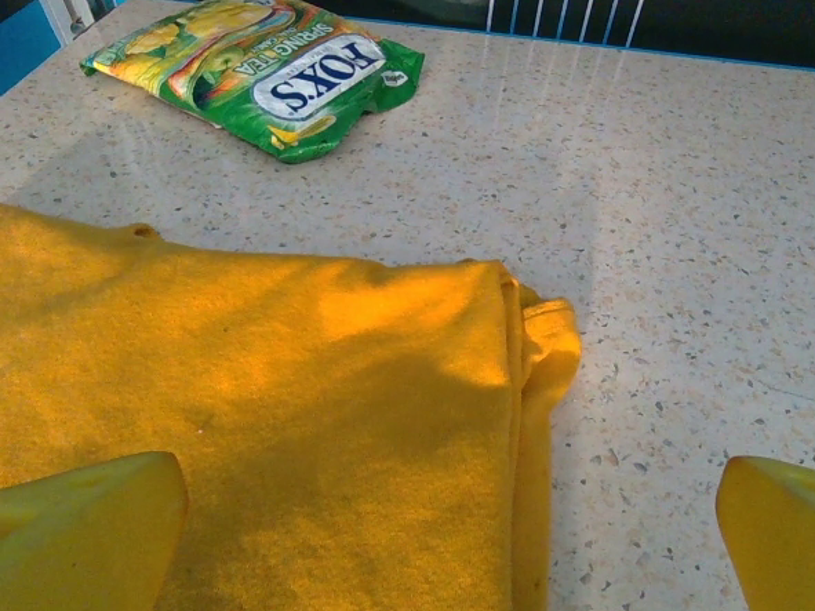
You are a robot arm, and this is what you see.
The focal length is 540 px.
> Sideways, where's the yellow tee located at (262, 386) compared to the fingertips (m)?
For the yellow tee located at (262, 386): 0.057 m left.
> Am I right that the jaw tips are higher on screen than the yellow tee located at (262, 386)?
No.
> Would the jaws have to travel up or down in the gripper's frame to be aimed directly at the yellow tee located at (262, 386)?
In the gripper frame, pointing straight at the yellow tee located at (262, 386) requires the gripper to move down.
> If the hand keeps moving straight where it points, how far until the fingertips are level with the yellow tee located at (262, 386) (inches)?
Estimated 2.5 in.
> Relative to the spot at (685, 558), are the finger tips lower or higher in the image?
In the image, the finger tips appear higher than the spot at (685, 558).
